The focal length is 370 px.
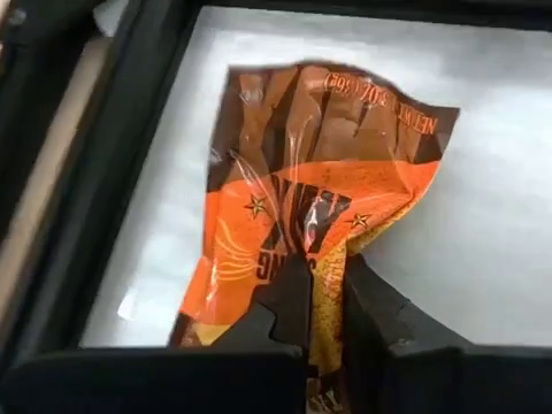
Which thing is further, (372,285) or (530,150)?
(530,150)

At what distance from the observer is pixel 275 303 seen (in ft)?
0.246

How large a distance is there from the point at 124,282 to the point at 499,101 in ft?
0.447

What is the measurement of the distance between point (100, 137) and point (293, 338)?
0.336 ft

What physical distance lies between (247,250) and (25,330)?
77 mm

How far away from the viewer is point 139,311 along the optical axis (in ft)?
0.403

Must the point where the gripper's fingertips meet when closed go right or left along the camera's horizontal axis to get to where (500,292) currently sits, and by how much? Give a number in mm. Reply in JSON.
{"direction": "right", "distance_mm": 49}

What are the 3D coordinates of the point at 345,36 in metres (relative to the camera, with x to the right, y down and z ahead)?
(0.025, -0.062, 0.134)

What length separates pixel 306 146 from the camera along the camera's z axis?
101 millimetres

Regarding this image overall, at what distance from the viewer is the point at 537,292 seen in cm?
9.9

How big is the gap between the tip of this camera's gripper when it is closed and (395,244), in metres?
0.024

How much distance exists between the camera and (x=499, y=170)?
0.111 m

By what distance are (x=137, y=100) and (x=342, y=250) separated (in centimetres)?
9.3

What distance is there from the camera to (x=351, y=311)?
0.075 m

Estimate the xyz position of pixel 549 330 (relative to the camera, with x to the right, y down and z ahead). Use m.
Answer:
(0.073, 0.033, 0.095)

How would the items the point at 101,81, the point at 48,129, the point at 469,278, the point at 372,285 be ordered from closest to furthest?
the point at 372,285 → the point at 469,278 → the point at 101,81 → the point at 48,129

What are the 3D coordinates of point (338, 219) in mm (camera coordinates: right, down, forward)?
(16, 3, 95)

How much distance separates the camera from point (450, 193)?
11.1 centimetres

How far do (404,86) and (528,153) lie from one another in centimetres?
4.4

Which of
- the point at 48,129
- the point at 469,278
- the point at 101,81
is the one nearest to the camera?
the point at 469,278

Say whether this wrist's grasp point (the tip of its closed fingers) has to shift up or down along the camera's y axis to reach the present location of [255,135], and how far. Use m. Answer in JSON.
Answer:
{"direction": "up", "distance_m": 0.040}

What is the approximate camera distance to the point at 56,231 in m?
0.122

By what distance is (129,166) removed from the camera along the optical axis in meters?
0.135

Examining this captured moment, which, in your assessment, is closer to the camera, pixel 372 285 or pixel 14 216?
pixel 372 285

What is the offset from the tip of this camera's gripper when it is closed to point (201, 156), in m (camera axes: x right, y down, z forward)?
(-0.040, -0.038, 0.026)

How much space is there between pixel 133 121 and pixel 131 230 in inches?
1.53
